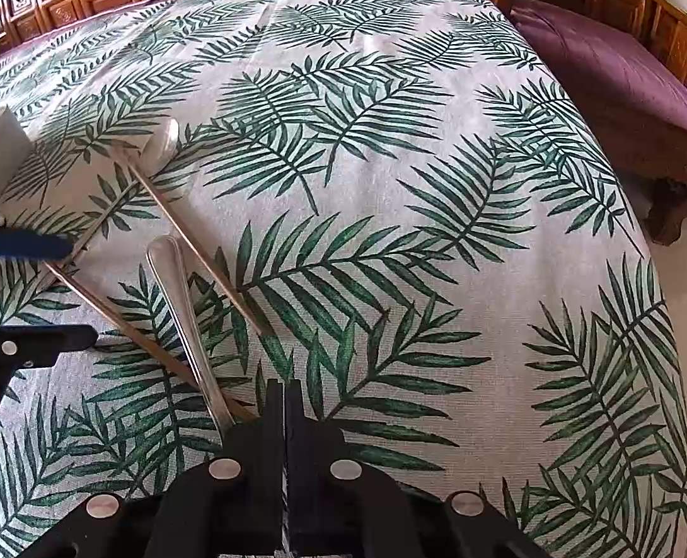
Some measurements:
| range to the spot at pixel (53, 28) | 38.9 inches. |
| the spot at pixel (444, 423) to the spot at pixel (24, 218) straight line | 11.9 inches. |
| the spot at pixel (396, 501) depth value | 2.7 inches. |
